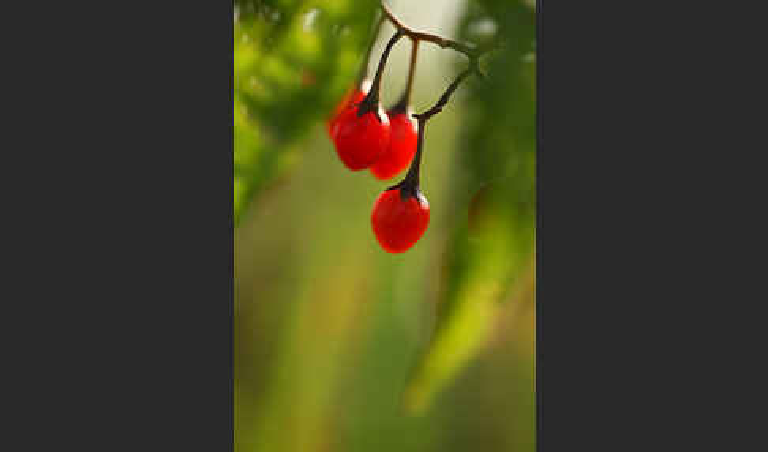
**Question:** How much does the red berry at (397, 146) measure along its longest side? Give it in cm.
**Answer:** 1.1

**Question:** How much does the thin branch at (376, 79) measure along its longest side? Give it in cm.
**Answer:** 1.4

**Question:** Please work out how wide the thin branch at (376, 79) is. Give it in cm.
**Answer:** 0.1

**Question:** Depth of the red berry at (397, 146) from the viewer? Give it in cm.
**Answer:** 19.3

